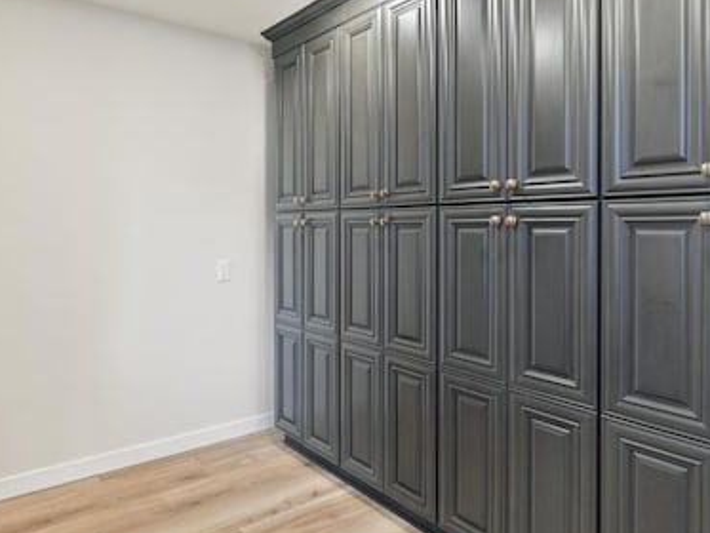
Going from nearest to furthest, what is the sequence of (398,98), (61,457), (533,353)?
(533,353)
(398,98)
(61,457)

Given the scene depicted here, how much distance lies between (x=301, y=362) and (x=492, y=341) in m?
1.33

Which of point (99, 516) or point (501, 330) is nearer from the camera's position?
point (501, 330)

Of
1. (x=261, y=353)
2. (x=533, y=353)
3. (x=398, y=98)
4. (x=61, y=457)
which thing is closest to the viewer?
(x=533, y=353)

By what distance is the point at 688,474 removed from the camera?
5.19 feet

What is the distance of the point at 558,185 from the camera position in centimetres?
179

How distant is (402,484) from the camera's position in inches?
97.7

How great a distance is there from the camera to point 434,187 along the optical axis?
222cm

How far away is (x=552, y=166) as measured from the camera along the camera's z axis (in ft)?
5.92

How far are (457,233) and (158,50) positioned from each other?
2.01m

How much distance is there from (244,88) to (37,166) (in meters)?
1.31

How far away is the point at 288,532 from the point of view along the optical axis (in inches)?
95.3

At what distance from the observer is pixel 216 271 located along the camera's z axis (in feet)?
10.8

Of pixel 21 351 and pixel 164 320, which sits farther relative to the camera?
pixel 164 320

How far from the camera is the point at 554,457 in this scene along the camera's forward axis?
74.0 inches

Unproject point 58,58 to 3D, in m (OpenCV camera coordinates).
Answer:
(-1.50, -1.05, 2.61)

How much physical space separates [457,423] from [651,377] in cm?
79

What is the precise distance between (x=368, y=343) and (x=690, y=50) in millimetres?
1687

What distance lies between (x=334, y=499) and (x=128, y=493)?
1017 millimetres

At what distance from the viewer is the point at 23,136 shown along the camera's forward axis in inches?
100

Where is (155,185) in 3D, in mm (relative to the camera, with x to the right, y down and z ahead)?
(-1137, -461, 3003)

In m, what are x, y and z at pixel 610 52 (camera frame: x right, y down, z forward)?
(0.76, -0.64, 1.65)

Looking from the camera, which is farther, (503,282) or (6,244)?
(6,244)
